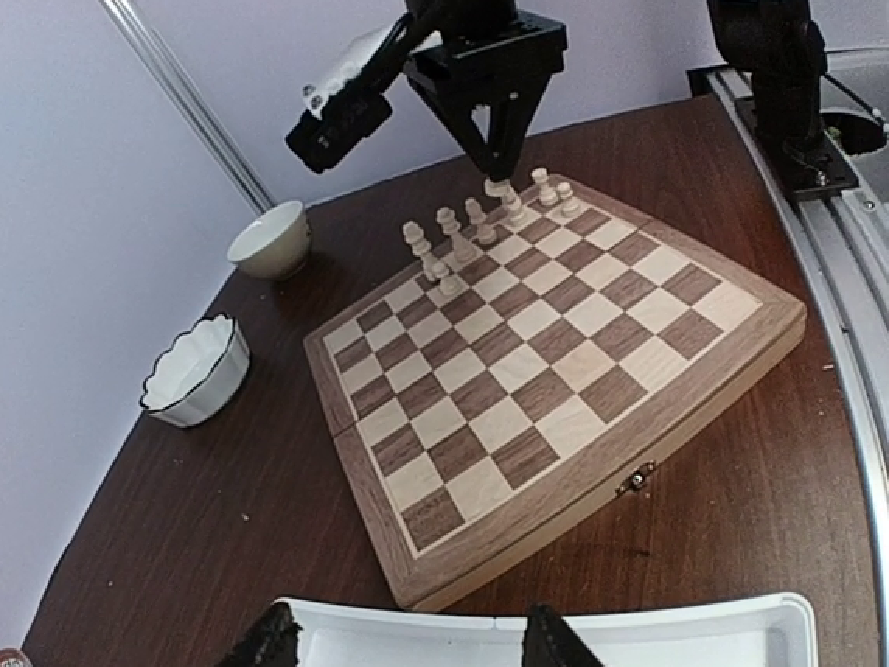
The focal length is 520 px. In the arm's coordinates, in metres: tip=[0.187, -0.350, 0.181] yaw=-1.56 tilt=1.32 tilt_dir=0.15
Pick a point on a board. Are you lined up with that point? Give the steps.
Board: at (547, 375)
Where the gripper would land if lowered straight down: below the image
Gap right in the image ~ 0.022 m
Gap up in the image ~ 0.192 m
Image right, in the arm's axes = (cos(yaw), sin(yaw)) = (cos(-1.56), sin(-1.56)) = (0.011, -1.000)
Image up, in the arm's axes = (-sin(yaw), cos(yaw)) = (1.000, 0.011)
Move = gap right * image right + gap up * image up = 0.022 * (0.011, -1.000) + 0.192 * (1.000, 0.011) = (0.192, -0.020) m
Target = tip + move = (0.187, -0.350) + (0.192, -0.020) = (0.379, -0.370) m
Distance to move = sqrt(0.192**2 + (-0.020)**2) = 0.193 m
Lined up (within 0.02 m)? 0.193 >= 0.02, so no
